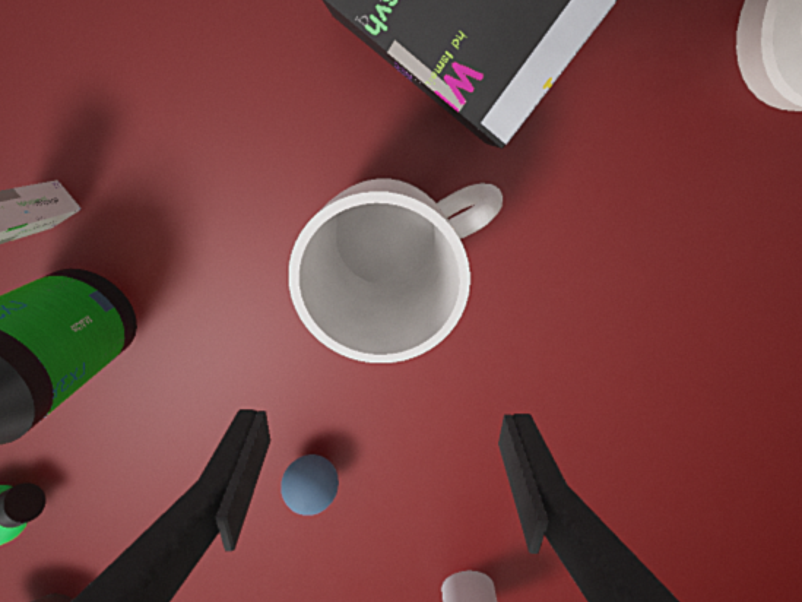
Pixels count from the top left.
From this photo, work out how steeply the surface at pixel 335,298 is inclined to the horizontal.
roughly 87 degrees

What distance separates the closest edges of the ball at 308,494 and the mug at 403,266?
roughly 13cm

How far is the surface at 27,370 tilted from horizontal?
roughly 89 degrees

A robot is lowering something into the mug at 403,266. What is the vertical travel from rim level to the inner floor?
roughly 8cm

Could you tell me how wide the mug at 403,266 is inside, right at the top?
roughly 7cm

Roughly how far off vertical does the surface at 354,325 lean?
roughly 1 degree

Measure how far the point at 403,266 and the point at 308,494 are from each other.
roughly 17cm

